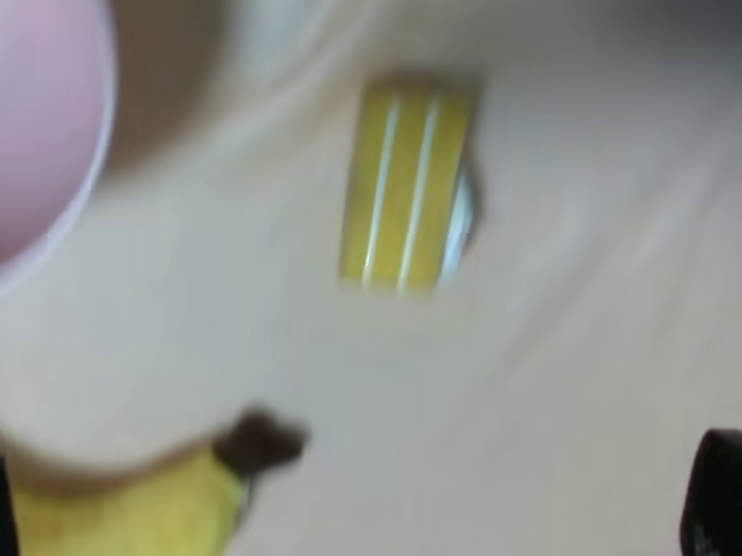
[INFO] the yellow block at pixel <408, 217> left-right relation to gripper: right
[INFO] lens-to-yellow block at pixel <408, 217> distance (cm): 25.8
